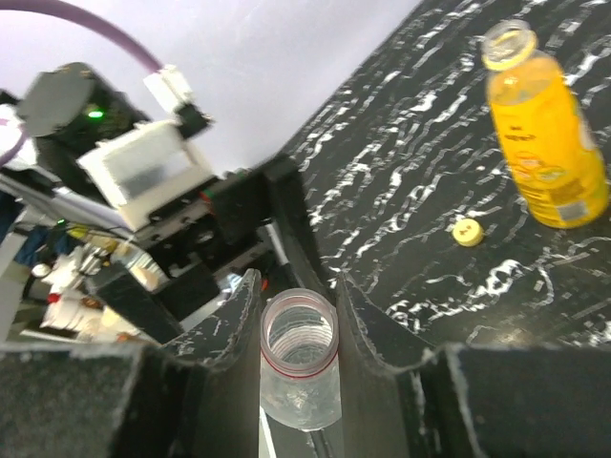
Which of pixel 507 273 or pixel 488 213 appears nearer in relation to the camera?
pixel 507 273

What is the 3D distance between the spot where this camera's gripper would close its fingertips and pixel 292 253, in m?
0.117

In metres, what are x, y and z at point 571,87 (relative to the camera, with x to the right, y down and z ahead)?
(0.308, -0.171, 0.434)

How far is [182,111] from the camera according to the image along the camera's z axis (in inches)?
7.11

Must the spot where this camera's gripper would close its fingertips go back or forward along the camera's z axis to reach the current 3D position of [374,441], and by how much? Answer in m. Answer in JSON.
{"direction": "back", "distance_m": 0.083}

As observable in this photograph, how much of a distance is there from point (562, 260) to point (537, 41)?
32.1 centimetres

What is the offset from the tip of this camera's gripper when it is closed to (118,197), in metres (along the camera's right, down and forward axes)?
(-0.096, -0.037, 0.042)

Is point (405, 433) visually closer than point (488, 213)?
Yes

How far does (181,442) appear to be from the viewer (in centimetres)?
4.9

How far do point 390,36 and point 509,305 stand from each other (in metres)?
0.591

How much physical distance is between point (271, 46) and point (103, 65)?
0.312 m

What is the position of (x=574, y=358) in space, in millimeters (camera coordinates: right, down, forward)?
(24, 11, 33)

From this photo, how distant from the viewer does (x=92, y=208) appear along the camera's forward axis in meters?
0.794

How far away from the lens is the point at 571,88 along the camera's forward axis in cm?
43.3

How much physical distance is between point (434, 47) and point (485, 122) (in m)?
0.220

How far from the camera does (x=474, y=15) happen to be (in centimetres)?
60.3

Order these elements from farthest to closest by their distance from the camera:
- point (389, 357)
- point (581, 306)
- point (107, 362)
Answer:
point (581, 306), point (389, 357), point (107, 362)

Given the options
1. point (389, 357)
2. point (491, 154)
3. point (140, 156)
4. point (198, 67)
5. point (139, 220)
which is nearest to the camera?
point (389, 357)

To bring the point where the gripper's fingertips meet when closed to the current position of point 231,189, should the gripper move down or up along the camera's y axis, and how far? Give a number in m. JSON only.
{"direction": "up", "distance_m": 0.046}

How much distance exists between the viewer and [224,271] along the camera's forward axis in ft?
0.918

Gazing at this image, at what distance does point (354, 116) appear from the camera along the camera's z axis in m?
0.691

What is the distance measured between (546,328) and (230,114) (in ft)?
2.230

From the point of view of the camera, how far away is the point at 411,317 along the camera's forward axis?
0.433 m

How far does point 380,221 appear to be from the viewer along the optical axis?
1.749 ft

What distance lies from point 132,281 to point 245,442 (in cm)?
15.3

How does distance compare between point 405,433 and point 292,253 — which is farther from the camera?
point 292,253

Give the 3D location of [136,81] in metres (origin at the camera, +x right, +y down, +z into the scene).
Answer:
(-0.329, -0.288, 0.703)
